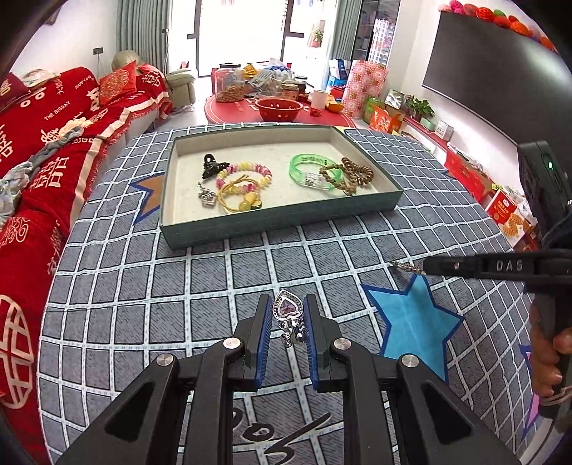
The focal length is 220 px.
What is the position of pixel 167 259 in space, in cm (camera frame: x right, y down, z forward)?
(-11.9, 1.4, 19.4)

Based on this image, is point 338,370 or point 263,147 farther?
point 263,147

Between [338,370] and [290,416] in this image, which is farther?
[290,416]

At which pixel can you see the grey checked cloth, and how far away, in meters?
[215, 272], 0.193 meters

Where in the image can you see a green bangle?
(311, 172)

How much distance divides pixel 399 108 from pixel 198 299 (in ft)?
9.116

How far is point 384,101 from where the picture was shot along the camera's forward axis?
2.092 meters

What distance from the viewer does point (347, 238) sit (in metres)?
0.238

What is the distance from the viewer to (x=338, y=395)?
0.444 feet

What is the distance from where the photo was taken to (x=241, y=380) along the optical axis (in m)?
0.062

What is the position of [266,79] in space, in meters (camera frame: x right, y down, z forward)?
(-0.123, -0.903, 0.952)

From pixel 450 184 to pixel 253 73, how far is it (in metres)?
1.376

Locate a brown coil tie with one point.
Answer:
(359, 171)

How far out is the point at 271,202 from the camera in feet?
0.835

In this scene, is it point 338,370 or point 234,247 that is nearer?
point 338,370

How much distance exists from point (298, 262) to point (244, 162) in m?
0.169

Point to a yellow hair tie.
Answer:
(238, 199)

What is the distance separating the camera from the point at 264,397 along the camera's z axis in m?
0.131

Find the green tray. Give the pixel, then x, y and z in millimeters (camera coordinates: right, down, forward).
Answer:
(286, 220), at (-2, -25, 225)

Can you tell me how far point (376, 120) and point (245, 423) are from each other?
8.539ft

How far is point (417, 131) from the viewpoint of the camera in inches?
66.15

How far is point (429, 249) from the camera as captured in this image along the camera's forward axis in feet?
0.795

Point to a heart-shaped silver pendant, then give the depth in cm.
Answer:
[287,309], 12.2 cm
